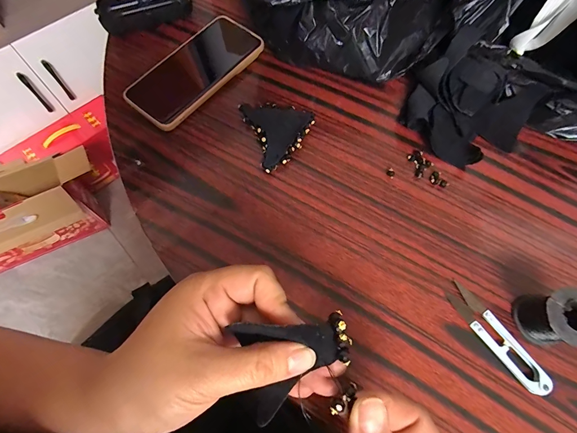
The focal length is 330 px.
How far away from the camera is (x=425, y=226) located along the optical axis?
0.324m

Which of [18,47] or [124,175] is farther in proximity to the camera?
[18,47]

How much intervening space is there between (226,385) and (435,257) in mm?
227

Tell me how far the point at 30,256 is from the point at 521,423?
4.034 feet

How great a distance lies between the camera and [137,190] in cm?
33.9

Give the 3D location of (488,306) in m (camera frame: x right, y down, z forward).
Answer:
(0.175, 0.079, 0.293)

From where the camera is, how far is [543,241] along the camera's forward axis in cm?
31.8

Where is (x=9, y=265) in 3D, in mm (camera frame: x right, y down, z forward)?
(-844, 149, 1012)

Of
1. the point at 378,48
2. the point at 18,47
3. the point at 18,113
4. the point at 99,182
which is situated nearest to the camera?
the point at 378,48

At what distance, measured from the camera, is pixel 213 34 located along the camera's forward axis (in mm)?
484

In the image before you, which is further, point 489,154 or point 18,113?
point 18,113

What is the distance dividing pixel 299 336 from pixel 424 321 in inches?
6.47

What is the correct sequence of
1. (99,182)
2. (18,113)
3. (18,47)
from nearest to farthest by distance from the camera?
(18,47) < (18,113) < (99,182)

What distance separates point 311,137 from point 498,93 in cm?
20.0

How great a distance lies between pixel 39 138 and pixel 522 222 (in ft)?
3.887

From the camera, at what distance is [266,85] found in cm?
39.9

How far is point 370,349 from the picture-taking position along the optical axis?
27.6cm

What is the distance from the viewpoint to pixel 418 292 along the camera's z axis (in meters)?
0.300

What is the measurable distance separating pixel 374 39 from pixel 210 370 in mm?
338

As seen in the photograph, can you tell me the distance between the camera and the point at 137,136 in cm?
36.6

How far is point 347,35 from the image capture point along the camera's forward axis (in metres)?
0.336

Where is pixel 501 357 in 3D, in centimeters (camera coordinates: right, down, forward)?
(17.5, 11.6, 27.5)

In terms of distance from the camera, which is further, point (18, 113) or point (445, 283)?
point (18, 113)
